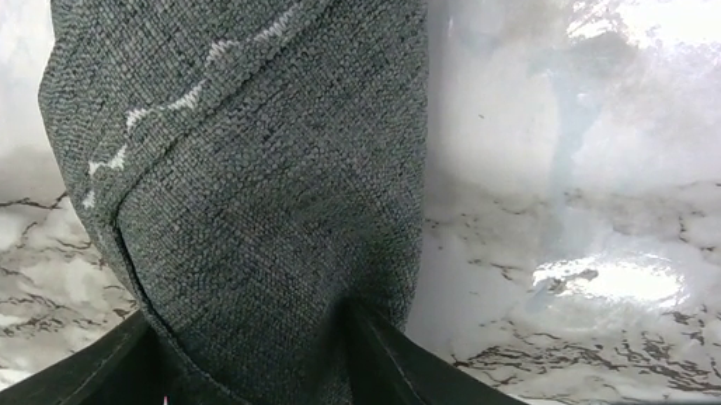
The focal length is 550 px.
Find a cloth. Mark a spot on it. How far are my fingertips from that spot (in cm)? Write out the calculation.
Where the fingertips would meet: at (257, 312), depth ≈ 14.9 cm
Cloth: at (234, 88), depth ≈ 10.5 cm
Forward = object depth - fingertip depth = 10.5 - 14.9 = -4.4 cm
Right of the fingertips ≈ -0.3 cm
Down from the fingertips ≈ -4.8 cm
Distance = √(forward² + right² + down²) = √((-4.4)² + (-0.3)² + (-4.8)²) = 6.5 cm
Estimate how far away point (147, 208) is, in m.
0.113
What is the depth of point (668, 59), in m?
0.111
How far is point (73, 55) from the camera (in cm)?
10.9
